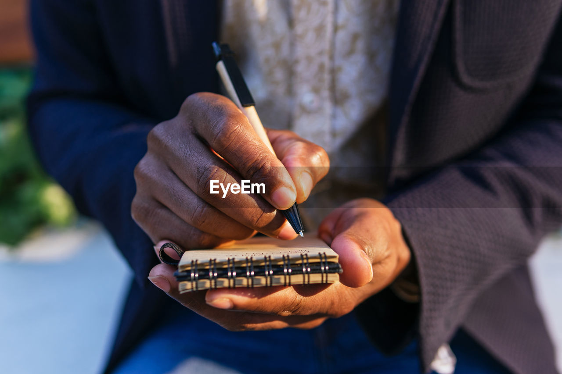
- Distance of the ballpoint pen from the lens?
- 29.6 cm.
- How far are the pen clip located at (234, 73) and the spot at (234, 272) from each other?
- 12.7 cm.
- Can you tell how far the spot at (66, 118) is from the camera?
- 45.0 cm.
